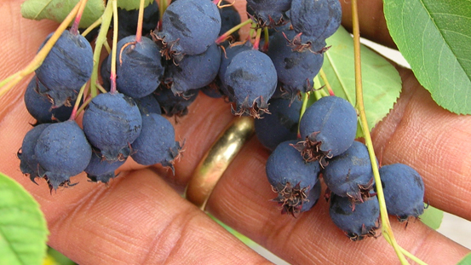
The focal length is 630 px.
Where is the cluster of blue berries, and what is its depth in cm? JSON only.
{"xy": [222, 74], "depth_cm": 13.2}
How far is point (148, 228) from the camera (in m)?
0.174
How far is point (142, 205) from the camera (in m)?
0.175
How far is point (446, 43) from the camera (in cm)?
14.8
